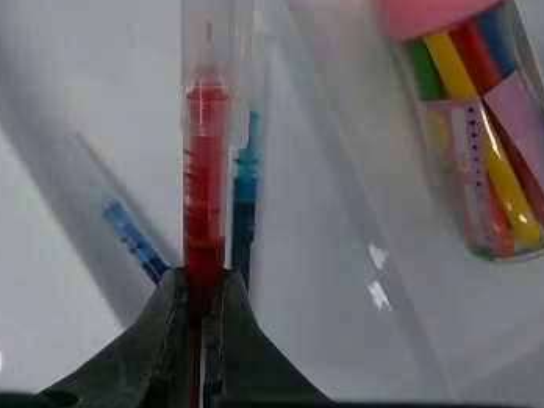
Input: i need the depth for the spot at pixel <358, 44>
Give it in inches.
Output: Close to 9.8 in.
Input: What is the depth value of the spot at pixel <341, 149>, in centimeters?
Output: Roughly 25.6 cm.
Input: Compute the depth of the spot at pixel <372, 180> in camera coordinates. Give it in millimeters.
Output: 262 mm.
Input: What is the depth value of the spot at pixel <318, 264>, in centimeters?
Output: 26.5 cm, roughly.
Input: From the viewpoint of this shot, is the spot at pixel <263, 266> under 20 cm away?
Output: nope
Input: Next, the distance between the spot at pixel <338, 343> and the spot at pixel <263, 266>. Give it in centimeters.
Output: ~5.1 cm
